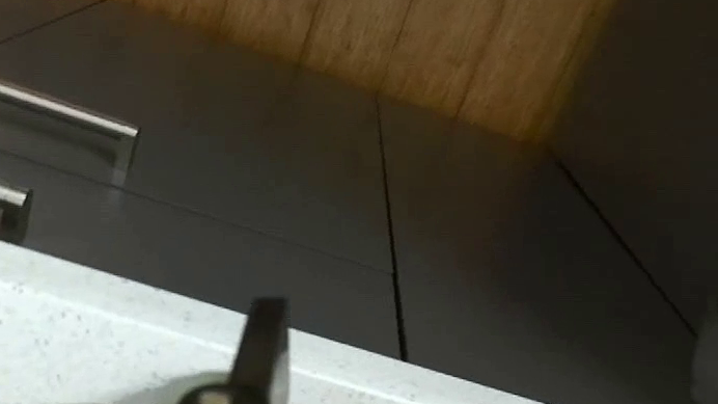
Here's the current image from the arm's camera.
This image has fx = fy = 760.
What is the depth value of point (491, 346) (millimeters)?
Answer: 516 millimeters.
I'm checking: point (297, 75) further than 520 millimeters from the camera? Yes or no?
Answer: Yes.
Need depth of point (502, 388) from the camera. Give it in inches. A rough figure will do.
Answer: 18 inches.
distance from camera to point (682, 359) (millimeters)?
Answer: 596 millimeters.
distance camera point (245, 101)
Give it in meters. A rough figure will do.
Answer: 0.88 meters.
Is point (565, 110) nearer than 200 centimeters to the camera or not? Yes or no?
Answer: Yes.
